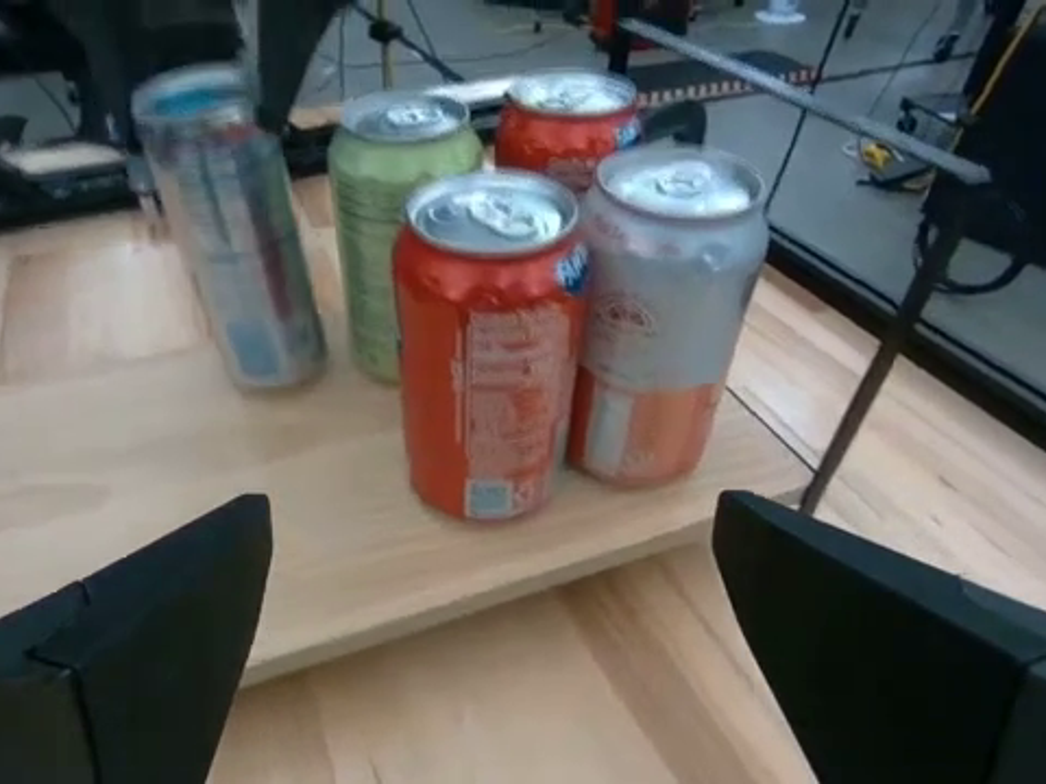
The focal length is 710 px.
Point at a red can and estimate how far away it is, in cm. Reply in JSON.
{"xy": [491, 258], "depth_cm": 21.4}
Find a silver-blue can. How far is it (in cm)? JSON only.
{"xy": [214, 160], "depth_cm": 26.5}
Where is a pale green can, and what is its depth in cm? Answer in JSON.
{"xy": [408, 142], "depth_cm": 27.8}
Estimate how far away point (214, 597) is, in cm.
8.5
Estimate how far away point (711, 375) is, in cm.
26.0
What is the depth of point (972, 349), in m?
0.402
